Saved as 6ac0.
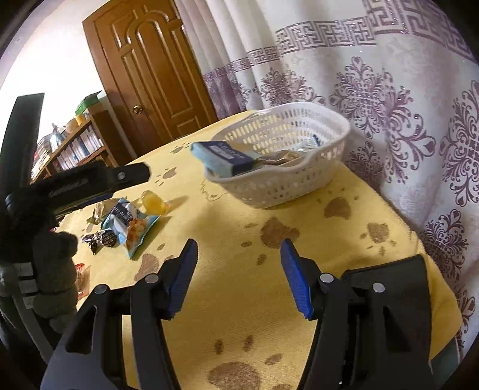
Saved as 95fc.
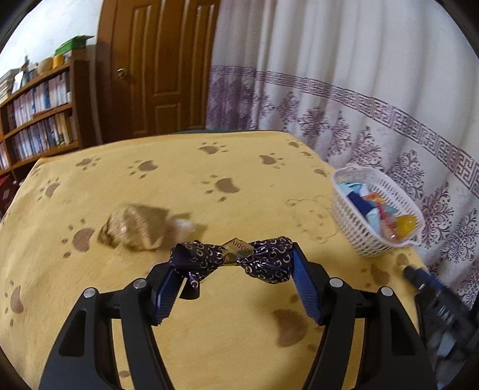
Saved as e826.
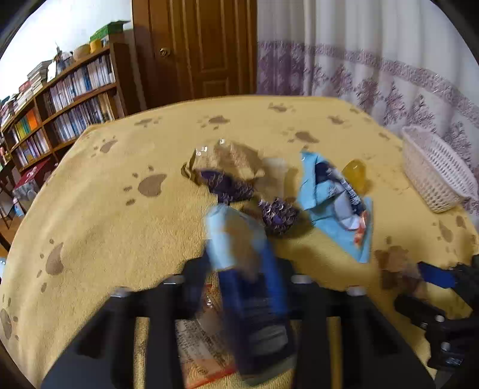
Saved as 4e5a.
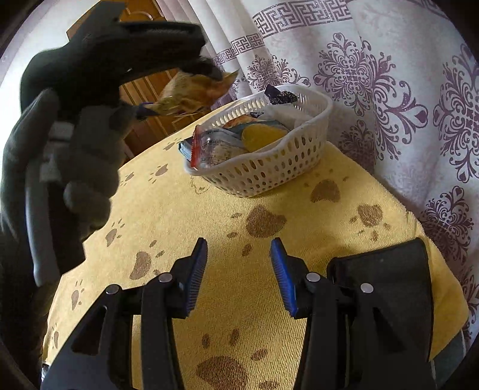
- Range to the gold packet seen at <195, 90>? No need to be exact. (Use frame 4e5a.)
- 145 mm
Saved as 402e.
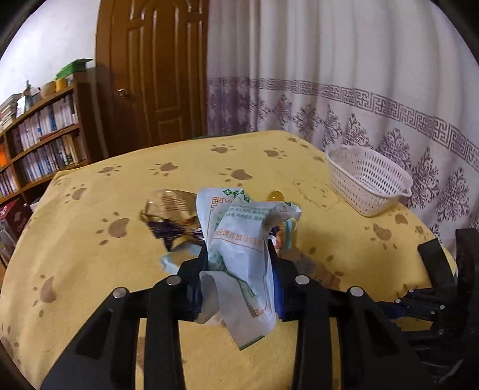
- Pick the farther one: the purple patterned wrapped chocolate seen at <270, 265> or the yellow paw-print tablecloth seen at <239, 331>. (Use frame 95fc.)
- the yellow paw-print tablecloth
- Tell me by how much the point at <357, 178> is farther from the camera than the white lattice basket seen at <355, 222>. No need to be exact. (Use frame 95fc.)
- 81 mm
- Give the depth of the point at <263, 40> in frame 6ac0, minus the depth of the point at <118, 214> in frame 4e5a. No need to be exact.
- 60 mm
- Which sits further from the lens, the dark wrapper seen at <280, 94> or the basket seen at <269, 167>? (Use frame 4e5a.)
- the dark wrapper
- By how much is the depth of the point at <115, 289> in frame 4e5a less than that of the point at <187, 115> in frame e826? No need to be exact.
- 299 mm
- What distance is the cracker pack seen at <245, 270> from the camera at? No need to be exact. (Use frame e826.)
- 86 mm
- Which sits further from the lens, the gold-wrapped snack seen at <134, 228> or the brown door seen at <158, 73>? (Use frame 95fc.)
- the brown door
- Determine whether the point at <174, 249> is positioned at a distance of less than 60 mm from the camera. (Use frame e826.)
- no
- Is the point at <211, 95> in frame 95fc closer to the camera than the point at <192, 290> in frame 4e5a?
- no
